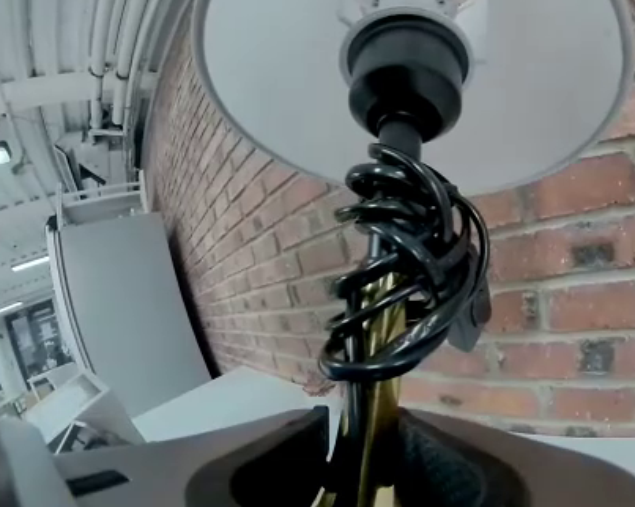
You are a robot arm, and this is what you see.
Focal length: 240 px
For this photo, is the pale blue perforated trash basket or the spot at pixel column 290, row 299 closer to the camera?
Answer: I can't see the pale blue perforated trash basket here.
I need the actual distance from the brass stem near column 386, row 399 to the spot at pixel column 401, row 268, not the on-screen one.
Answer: 50 mm
